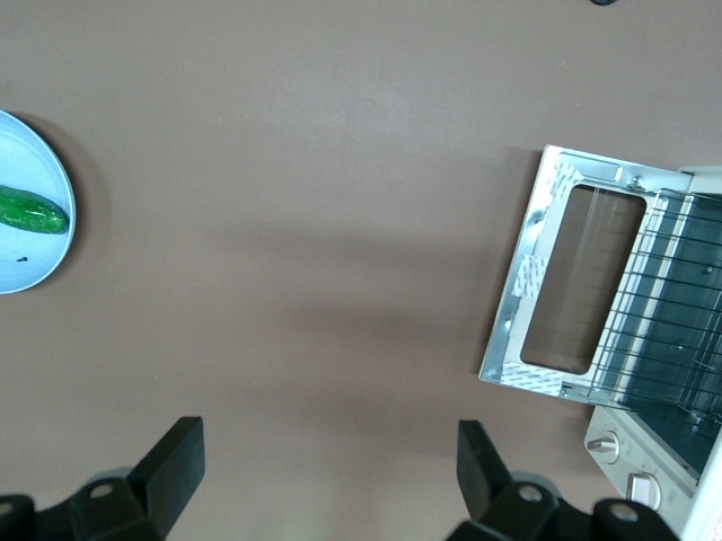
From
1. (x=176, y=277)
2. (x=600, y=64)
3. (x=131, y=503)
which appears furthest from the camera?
(x=176, y=277)

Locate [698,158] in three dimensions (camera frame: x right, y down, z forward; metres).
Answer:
(0.393, -0.134, 0.509)

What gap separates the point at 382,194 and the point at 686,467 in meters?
0.41

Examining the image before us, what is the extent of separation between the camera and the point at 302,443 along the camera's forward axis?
1.986ft

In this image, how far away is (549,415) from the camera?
58.9 cm

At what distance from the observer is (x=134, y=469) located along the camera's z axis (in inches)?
4.15

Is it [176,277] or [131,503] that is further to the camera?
[176,277]

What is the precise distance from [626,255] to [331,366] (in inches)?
15.79

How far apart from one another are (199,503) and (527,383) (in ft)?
1.63

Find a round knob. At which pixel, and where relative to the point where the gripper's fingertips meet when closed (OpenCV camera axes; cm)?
(606, 448), offset (28.7, 15.1, 34.2)

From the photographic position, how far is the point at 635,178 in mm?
475

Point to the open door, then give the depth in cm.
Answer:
[525,283], 51.1 cm

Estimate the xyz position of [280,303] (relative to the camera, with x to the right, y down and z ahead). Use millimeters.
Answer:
(-110, 42, 561)

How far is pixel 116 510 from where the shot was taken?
0.09 m

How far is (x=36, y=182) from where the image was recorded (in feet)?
1.73

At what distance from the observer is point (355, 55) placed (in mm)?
494

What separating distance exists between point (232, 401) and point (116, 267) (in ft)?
0.76

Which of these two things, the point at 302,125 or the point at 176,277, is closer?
the point at 302,125

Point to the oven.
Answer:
[705, 500]

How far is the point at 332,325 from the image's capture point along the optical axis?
56.6cm
